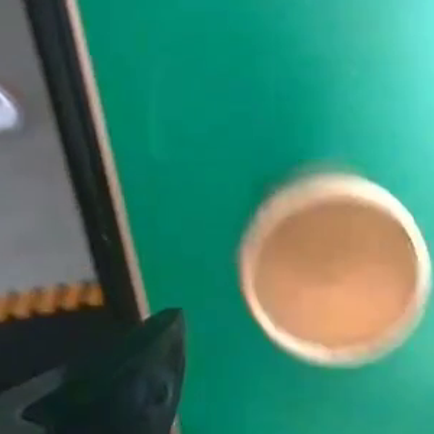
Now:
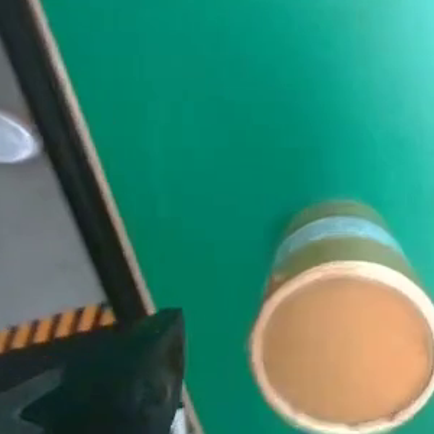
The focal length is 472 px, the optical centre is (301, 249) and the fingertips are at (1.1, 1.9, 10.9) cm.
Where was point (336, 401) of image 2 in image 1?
[315, 320]
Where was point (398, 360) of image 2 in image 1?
[381, 288]
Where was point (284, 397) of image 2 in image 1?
[268, 312]
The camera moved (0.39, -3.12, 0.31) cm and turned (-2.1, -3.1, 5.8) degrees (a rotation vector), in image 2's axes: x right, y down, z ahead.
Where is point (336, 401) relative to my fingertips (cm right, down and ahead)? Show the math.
Match in image 1: (315, 320)
Lens distortion: small
Without the rotation = (315, 320) rotated by (2.1, 3.1, -5.8) degrees = (347, 300)
Parallax in y = 300 - 401 = -101 px
Pixels from centre = 300 - 249 = 51 px
Depth = (focal length × move down - pixels from centre × move ahead) / parallax = (472 × (-3.12) - 51 × 0.31) / (-101) = (-1472.64 - 15.81) / (-101) = -1488.45 / (-101) = 14.7 cm
Right of the camera = (x - centre x) × depth / focal length = (336 - 301) × 14.7 / 472 = 1.1 cm
Down from the camera = (y - centre y) × depth / focal length = (401 - 249) × 14.7 / 472 = 4.7 cm
Offset = (right, down, depth) - fingertips = (1.1, 4.7, 14.7) - (1.1, 1.9, 10.9) = (0.0, 2.8, 3.8) cm
Would closing now pinch that exact spot? no
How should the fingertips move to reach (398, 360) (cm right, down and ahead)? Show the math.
Match in image 1: (381, 288)
Lens distortion: small
Without the rotation = (381, 288) rotated by (2.1, 3.1, -5.8) degrees = (410, 261)
Parallax in y = 261 - 360 = -99 px
Pixels from centre = 261 - 249 = 12 px
Depth = (focal length × move down - pixels from centre × move ahead) / parallax = (472 × (-3.12) - 12 × 0.31) / (-99) = (-1472.64 - 3.72) / (-99) = -1476.36 / (-99) = 14.9 cm
Right of the camera = (x - centre x) × depth / focal length = (398 - 301) × 14.9 / 472 = 3.1 cm
Down from the camera = (y - centre y) × depth / focal length = (360 - 249) × 14.9 / 472 = 3.5 cm
Offset = (right, down, depth) - fingertips = (3.1, 3.5, 14.9) - (1.1, 1.9, 10.9) = (2.0, 1.6, 4.0) cm
Would closing now pinch that exact spot? no
